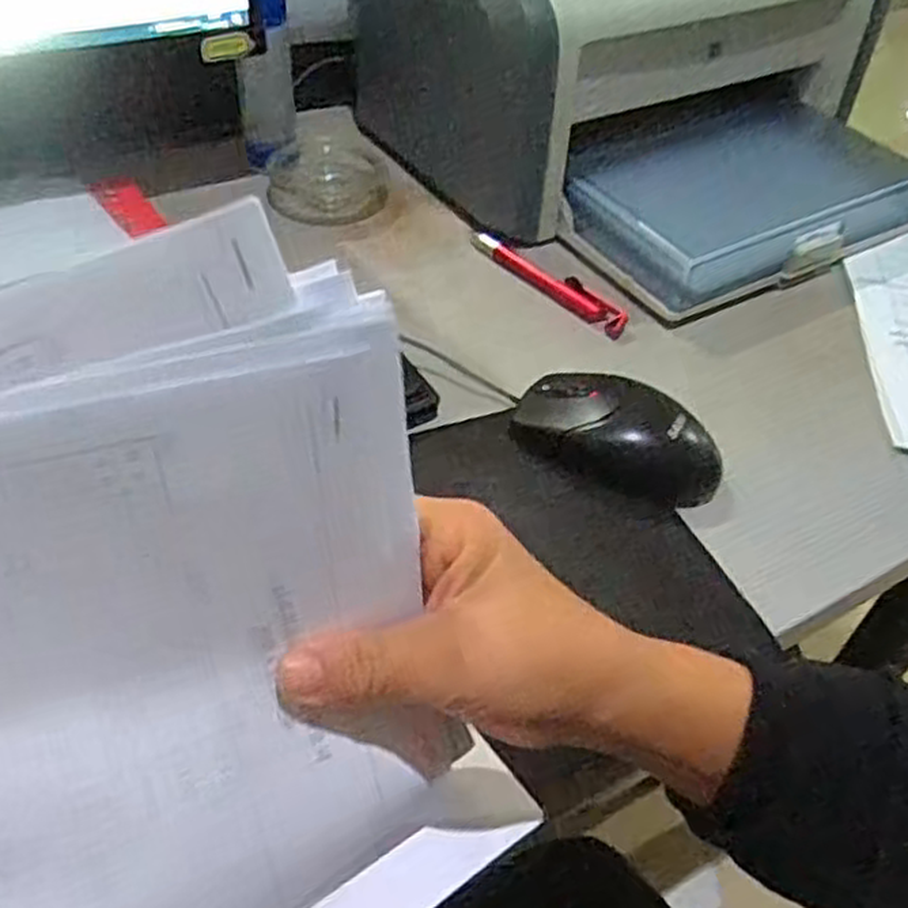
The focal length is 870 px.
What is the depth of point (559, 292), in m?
0.571
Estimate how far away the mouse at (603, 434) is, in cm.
45.0
